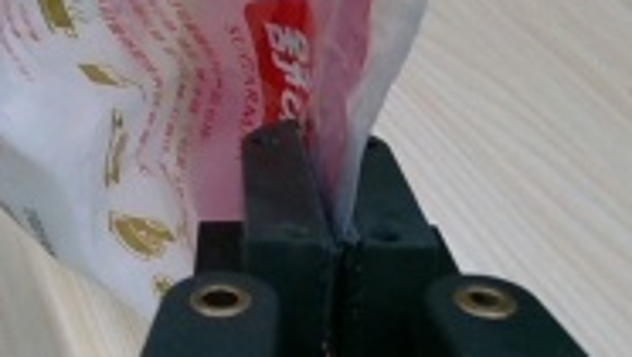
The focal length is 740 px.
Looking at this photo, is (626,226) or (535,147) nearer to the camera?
(626,226)

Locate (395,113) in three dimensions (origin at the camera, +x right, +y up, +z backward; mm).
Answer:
(38, 32, -370)

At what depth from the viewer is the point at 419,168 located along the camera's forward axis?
1.148 feet

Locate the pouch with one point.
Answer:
(137, 39)

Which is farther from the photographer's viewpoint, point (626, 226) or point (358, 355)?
point (626, 226)

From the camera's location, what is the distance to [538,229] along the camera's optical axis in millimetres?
335

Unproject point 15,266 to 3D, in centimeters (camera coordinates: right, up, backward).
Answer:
(-12.3, -3.6, -29.4)

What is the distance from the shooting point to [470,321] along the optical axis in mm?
71

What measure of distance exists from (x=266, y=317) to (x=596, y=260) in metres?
0.288

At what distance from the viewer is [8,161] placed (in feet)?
0.654

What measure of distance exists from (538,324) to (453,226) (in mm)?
264

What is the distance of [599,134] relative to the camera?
0.376 meters

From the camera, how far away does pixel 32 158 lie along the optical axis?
0.195 meters

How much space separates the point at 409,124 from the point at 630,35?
15.2 cm

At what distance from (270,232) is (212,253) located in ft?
0.041

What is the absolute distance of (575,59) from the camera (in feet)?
1.343

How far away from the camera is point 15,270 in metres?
0.293
